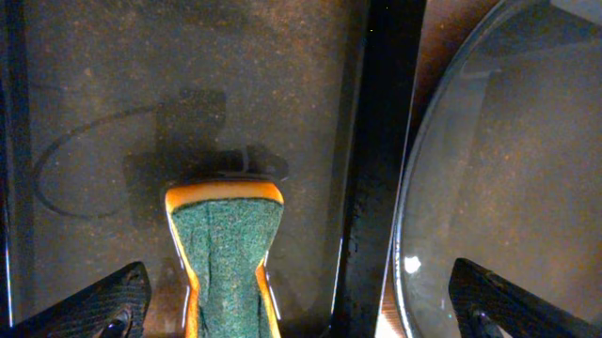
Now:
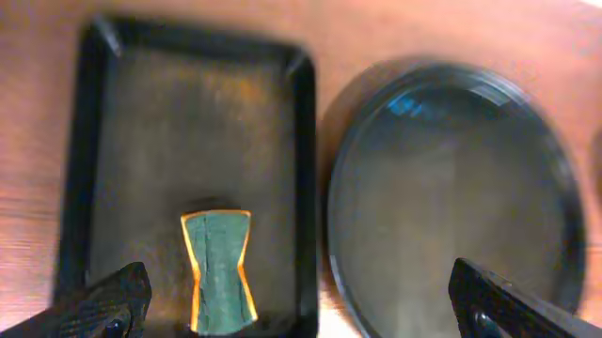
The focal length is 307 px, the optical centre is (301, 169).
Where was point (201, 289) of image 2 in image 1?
[201, 311]
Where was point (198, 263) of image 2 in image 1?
[195, 274]
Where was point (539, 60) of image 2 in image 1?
out of view
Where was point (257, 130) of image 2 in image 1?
[296, 53]
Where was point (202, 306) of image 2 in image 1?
[202, 333]
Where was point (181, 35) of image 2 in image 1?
out of view
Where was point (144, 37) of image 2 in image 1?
out of view
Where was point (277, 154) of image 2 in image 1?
[326, 98]
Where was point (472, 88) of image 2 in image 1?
out of view
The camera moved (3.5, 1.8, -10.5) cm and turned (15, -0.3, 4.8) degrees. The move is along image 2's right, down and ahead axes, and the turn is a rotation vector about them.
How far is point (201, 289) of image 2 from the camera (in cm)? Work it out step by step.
Match in image 1: (201, 311)
Lens distortion: small
Without the rotation = (201, 311) rotated by (-15, 0.3, -4.8) degrees = (203, 435)
Shift in y = 435 − 289 = 146 px
Pixels from centre = 435 − 169 = 266 px
Depth = (focal length × move down − pixels from centre × move ahead) ÷ shift = (307 × 1.8 − 266 × (-10.5)) ÷ 146 = (552.6 − (-2793)) ÷ 146 = 3345.6 ÷ 146 = 22.9 cm
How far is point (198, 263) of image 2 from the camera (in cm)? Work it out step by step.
Match in image 1: (195, 274)
Lens distortion: small
Without the rotation = (195, 274) rotated by (-15, 0.3, -4.8) degrees = (196, 385)
Shift in y = 385 − 263 = 122 px
Pixels from centre = 385 − 169 = 216 px
Depth = (focal length × move down − pixels from centre × move ahead) ÷ shift = (307 × 1.8 − 216 × (-10.5)) ÷ 122 = (552.6 − (-2268)) ÷ 122 = 2820.6 ÷ 122 = 23.1 cm
